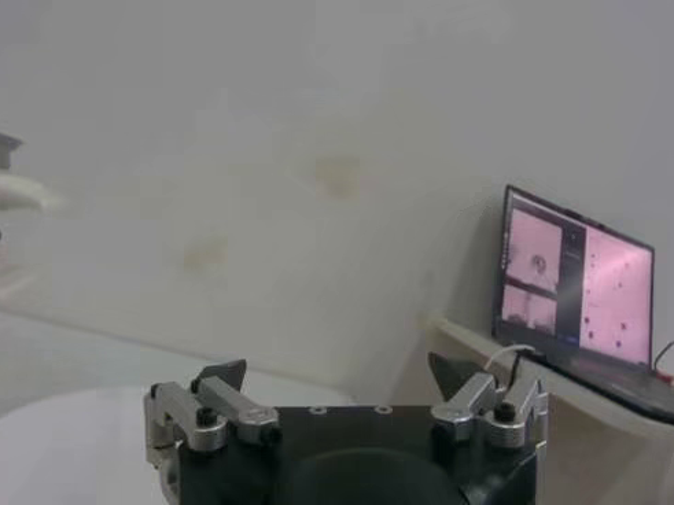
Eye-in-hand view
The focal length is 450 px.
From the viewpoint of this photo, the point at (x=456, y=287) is 795 mm away.
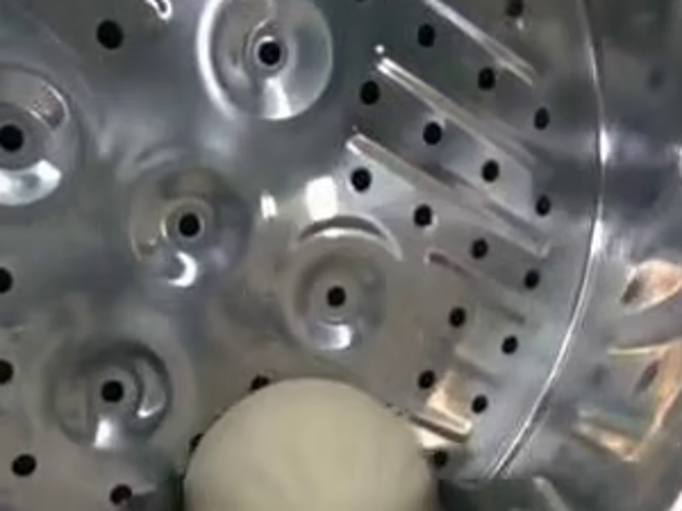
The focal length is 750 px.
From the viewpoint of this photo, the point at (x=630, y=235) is 251 mm away.
